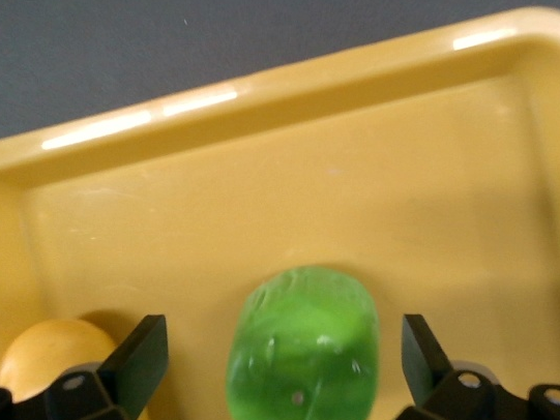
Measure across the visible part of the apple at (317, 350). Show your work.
Real span ≈ 6.0 cm
Endpoints: (231, 350), (378, 350)
Span in pixels = 378 − 231 = 147 px
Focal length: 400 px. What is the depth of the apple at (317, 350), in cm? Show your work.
Depth = focal length × real span / span in pixels = 400 × 6.0 / 147 = 16.3 cm
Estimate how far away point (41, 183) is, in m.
0.23
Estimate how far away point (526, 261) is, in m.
0.20
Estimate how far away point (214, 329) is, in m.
0.22
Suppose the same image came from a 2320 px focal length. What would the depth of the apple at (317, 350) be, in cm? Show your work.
Depth = focal length × real span / span in pixels = 2320 × 6.0 / 147 = 94.7 cm
